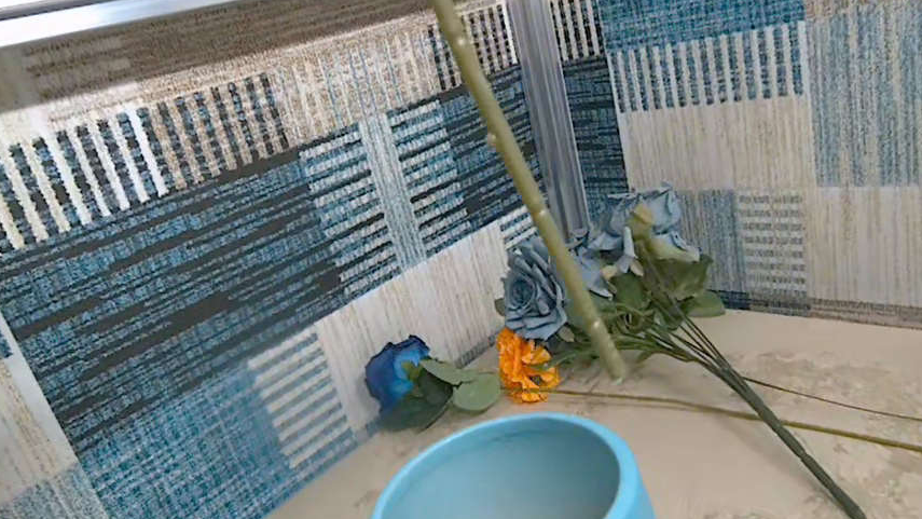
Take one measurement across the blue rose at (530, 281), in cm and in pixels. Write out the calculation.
Real span ≈ 8.3 cm
Edge pixels: (526, 242), (537, 341)
Span in pixels = √((537 - 526)² + (341 - 242)²) = 100 px
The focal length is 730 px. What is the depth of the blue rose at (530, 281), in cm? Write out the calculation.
Distance from the camera = focal length × real span / span in pixels = 730 × 8.3 / 100 = 60.6 cm
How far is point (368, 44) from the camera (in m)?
0.68
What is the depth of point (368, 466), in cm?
62.6
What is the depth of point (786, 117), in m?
0.69
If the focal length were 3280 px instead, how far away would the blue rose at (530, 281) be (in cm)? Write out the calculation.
Distance from the camera = focal length × real span / span in pixels = 3280 × 8.3 / 100 = 272.2 cm
